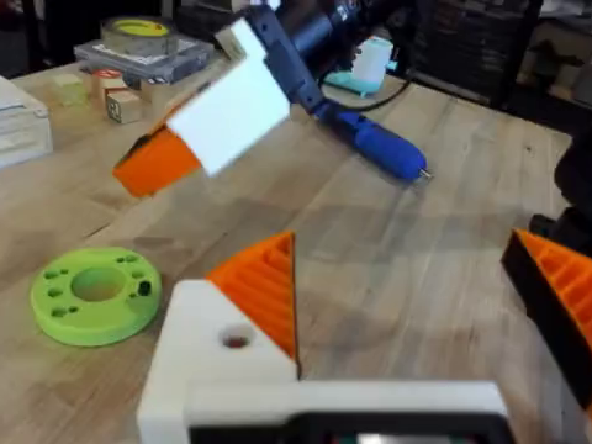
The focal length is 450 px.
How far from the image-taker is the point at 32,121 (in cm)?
46.9

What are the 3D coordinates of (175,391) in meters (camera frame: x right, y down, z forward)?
(-0.030, 0.043, 0.112)

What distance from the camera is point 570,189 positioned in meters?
0.43

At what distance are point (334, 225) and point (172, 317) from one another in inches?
14.04

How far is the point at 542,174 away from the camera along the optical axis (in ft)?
2.26

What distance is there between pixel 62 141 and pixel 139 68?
0.19 metres

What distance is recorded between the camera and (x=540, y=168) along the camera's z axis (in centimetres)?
70.5

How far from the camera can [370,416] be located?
9.8 centimetres

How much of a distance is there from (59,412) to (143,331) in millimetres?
75

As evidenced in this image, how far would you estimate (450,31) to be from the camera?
1.76 meters

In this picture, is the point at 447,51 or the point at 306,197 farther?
the point at 447,51

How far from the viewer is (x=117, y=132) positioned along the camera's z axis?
0.56m

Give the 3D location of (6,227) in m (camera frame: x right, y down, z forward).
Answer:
(-0.251, 0.005, 0.390)

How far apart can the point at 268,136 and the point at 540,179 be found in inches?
16.29

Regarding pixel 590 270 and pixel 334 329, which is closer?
pixel 590 270

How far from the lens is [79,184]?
1.498 ft

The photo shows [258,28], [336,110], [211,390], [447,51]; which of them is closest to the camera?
[211,390]

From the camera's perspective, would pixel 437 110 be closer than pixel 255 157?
No

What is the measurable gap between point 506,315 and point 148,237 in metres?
0.34

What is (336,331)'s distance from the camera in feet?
1.20

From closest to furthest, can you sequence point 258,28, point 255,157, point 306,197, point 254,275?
point 254,275 < point 258,28 < point 306,197 < point 255,157

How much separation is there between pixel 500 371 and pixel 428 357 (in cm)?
5.9

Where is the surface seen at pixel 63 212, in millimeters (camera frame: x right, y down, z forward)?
(-216, -9, 418)
